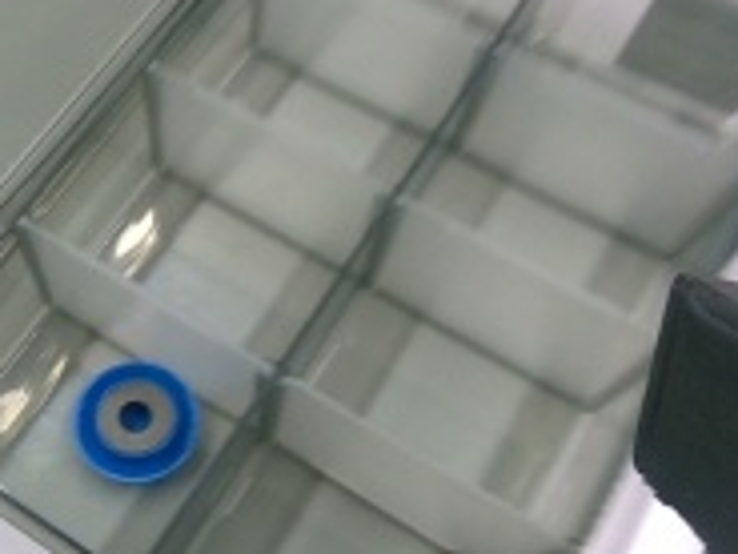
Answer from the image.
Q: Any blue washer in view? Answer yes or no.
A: Yes.
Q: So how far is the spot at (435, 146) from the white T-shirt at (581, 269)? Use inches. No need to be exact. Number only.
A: Not in view.
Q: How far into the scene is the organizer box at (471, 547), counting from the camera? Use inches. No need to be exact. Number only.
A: 7
